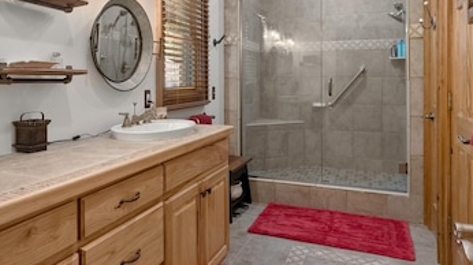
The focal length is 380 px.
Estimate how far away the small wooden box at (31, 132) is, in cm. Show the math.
Endpoints: (32, 111), (31, 152)
Real size ≈ 16.9 cm
Size in pixels = √((32 − 31)² + (152 − 111)²) = 41 px
Depth = focal length × real size ÷ size in pixels = 380 × 16.9 ÷ 41 = 156.6 cm
